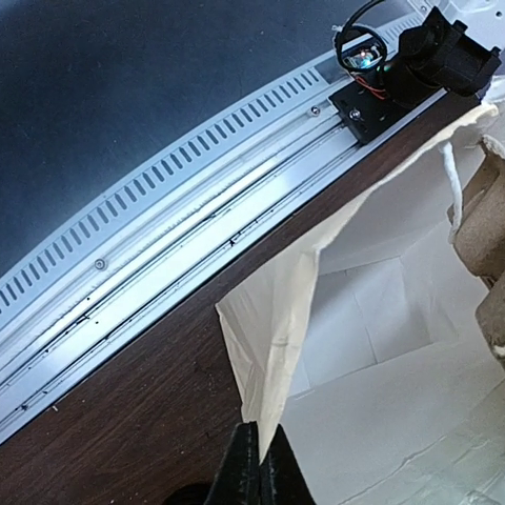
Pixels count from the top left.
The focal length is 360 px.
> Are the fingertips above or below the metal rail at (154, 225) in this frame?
below
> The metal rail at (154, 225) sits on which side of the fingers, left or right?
left
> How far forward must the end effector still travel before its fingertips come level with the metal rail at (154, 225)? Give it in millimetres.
247
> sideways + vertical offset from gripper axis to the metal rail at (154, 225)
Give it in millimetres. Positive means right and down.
-95, 23
